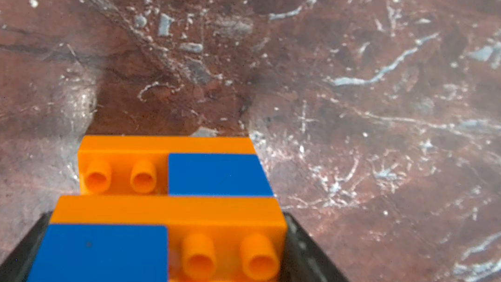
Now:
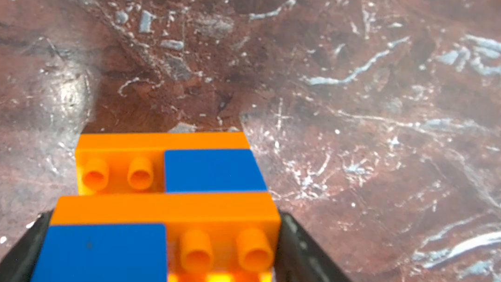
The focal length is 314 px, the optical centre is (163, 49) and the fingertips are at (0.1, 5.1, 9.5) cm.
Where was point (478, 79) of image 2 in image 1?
out of view
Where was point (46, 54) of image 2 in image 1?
[66, 60]
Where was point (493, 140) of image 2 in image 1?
out of view
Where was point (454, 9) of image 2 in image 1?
[486, 3]
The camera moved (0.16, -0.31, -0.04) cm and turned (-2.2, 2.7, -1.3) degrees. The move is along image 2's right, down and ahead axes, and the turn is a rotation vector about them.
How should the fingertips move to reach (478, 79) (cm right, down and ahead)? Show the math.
Match in image 1: out of view, so can't triangulate
Depth by eye: about 11.8 cm
Right of the camera = (x - centre x) * depth / focal length = (478 - 163) * 11.8 / 314 = 11.8 cm
Down from the camera = (y - centre y) * depth / focal length = (79 - 49) * 11.8 / 314 = 1.1 cm
From the fingertips = (right, down, depth) - fingertips = (11.8, 1.1, 11.8) - (0.1, 5.1, 9.5) = (11.7, -4.0, 2.3) cm
Between the fingers? no
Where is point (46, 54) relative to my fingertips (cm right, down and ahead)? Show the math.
Match in image 1: (66, 60)
Lens distortion: small
Corrected for the turn = (66, 60) rotated by (2.2, -2.7, 1.3) degrees = (49, 46)
Parallax in y = 46 - 54 = -8 px, too small to triangulate
Depth by eye: about 11.0 cm
Right of the camera = (x - centre x) * depth / focal length = (46 - 163) * 11.0 / 314 = -4.1 cm
Down from the camera = (y - centre y) * depth / focal length = (54 - 49) * 11.0 / 314 = 0.2 cm
From the fingertips = (right, down, depth) - fingertips = (-4.1, 0.2, 11.0) - (0.1, 5.1, 9.5) = (-4.2, -4.9, 1.5) cm
Between the fingers? no
